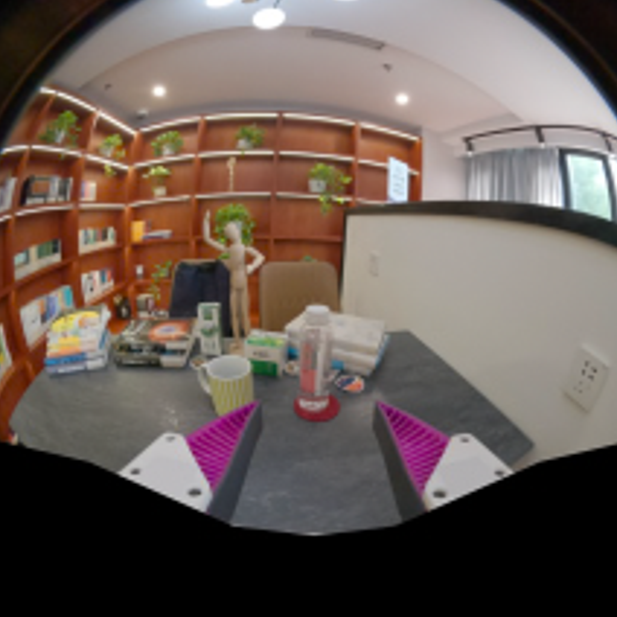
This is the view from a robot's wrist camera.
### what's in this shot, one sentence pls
A gripper with magenta ribbed fingers faces a grey desk holding a striped mug, a clear bottle, boxes, books and a posed figure, with plant-filled shelves behind.

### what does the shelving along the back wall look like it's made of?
Reddish-brown wood

### Check whether the distance from the camera to the white partition at (513, 301) exceeds 0.8 meters. Return a boolean.
False

### Let me know the depth of the grey worktop at (120, 411). (in meters)
0.361

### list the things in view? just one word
Mannequin, mug, bottle, books, boxes, chairs, plants, shelves, partition, socket, curtain, window, lights, gripper.

